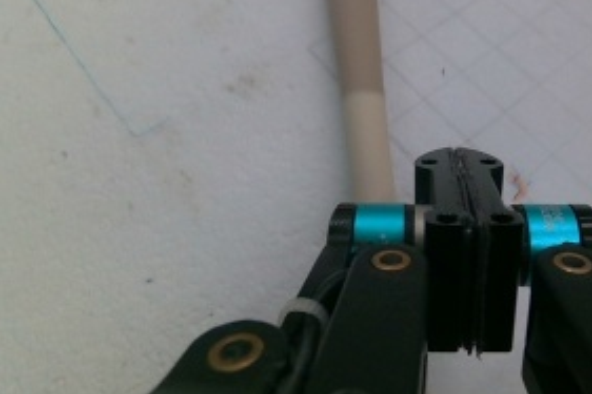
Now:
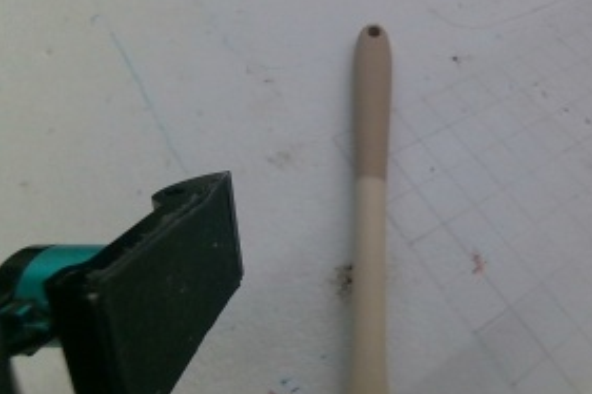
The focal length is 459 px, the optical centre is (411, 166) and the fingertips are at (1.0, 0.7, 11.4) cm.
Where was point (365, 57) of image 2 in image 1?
out of view
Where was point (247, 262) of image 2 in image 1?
[220, 226]
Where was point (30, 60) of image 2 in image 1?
out of view
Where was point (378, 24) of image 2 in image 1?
out of view
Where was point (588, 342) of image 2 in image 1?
out of view
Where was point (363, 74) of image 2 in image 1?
out of view
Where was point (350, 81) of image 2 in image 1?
out of view
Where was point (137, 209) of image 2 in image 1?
[65, 176]
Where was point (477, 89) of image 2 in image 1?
out of view
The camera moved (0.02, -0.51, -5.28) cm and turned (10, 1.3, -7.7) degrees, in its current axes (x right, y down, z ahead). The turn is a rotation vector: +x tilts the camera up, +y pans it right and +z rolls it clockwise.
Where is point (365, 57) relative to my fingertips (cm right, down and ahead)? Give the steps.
In image 1: out of view, so can't triangulate
Depth by eye ≈ 26.5 cm
Right of the camera = (x - centre x) × depth / focal length = (365 - 411) × 26.5 / 459 = -2.7 cm
Down from the camera = (y - centre y) × depth / focal length = (57 - 166) × 26.5 / 459 = -6.3 cm
From the fingertips = (right, down, depth) - fingertips = (-2.7, -6.3, 26.5) - (1.0, 0.7, 11.4) = (-3.7, -7.0, 15.1) cm
Would closing now pinch that exact spot? no
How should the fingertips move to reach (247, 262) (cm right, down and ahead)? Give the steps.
In image 1: (220, 226)
Lens distortion: small
Corrected for the turn = (220, 226) rotated by (-10, -1.3, 7.7) degrees = (189, 282)
Parallax in x = 189 - 247 = -58 px
Pixels from centre = 189 - 411 = -222 px
Depth = (focal length × move right - pixels from centre × move ahead) / parallax = (459 × 0.02 - (-222) × (-5.28)) / (-58) = (9.18 - 1172.16) / (-58) = -1162.98 / (-58) = 20.1 cm
Right of the camera = (x - centre x) × depth / focal length = (247 - 411) × 20.1 / 459 = -7.2 cm
Down from the camera = (y - centre y) × depth / focal length = (262 - 166) × 20.1 / 459 = 4.2 cm
From the fingertips = (right, down, depth) - fingertips = (-7.2, 4.2, 20.1) - (1.0, 0.7, 11.4) = (-8.2, 3.5, 8.7) cm
Would closing now pinch that exact spot? no
